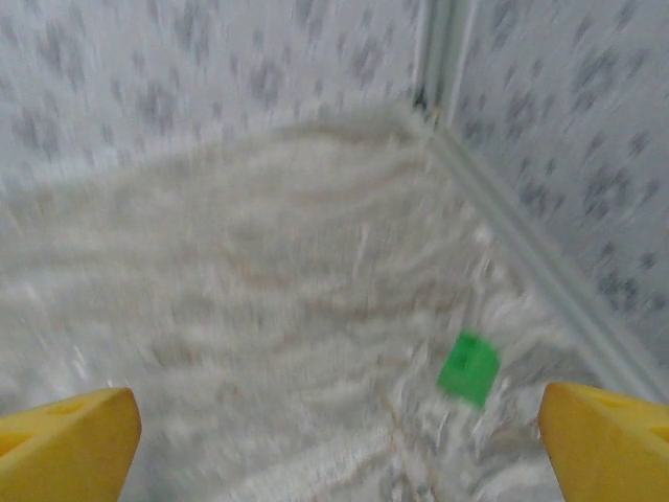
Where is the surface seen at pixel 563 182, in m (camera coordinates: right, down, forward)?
(0.203, -0.061, 0.361)

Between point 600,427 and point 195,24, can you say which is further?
point 195,24

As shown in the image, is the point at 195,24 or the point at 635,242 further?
the point at 195,24

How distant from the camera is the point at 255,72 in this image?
42.7cm

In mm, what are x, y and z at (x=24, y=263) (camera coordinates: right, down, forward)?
(-264, 10, 343)

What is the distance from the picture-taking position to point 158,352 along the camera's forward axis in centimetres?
28.7

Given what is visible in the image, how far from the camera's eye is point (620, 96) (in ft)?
0.94

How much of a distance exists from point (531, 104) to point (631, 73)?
0.328ft

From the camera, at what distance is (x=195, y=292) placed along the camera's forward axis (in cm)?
31.8

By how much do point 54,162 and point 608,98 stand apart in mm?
512

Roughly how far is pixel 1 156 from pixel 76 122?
83 millimetres

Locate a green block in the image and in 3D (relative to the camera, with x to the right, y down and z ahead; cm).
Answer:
(467, 368), at (8.1, 7.2, 24.9)

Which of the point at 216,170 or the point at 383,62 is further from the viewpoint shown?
the point at 383,62

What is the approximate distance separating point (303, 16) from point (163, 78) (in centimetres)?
15.2

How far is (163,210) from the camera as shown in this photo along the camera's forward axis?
1.226 ft

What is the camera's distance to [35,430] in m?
0.07

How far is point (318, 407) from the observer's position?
0.26 metres

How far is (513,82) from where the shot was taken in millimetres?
384
